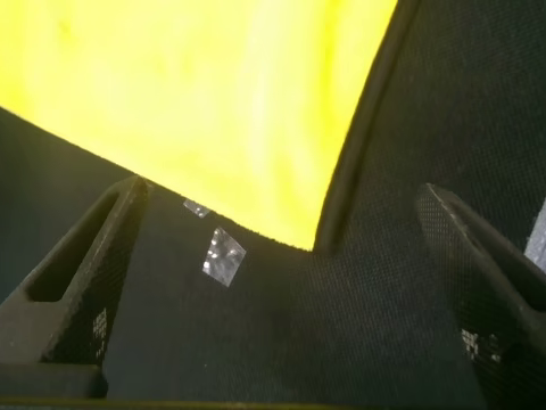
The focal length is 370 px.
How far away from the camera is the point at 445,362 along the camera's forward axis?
0.176m

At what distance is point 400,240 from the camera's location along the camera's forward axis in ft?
0.589

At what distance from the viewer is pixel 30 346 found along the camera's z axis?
0.208 ft

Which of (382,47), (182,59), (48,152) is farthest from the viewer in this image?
(48,152)

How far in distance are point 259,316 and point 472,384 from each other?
0.104 m

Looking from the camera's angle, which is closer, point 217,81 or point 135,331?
point 217,81

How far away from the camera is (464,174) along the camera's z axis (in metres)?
0.173

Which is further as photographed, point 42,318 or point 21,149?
point 21,149

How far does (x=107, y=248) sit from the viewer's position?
0.089m

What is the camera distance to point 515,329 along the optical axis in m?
0.078

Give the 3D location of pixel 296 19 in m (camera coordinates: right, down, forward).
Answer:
(0.011, -0.090, 0.181)

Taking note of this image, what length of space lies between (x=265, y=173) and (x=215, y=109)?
4.3cm

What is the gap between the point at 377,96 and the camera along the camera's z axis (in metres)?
0.178

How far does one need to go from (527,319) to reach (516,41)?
141mm

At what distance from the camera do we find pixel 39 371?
59 mm

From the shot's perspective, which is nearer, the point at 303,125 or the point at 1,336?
the point at 1,336

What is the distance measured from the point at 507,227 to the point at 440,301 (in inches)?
1.73

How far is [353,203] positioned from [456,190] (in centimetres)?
4.6

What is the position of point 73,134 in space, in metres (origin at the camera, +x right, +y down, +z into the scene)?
(-0.120, -0.042, 0.215)

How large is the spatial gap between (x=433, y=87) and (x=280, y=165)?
3.11 inches

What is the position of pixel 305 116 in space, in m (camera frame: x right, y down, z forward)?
(0.015, -0.043, 0.182)

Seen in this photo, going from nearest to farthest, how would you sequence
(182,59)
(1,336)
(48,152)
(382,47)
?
(1,336)
(382,47)
(182,59)
(48,152)

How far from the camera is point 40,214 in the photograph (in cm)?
22.6
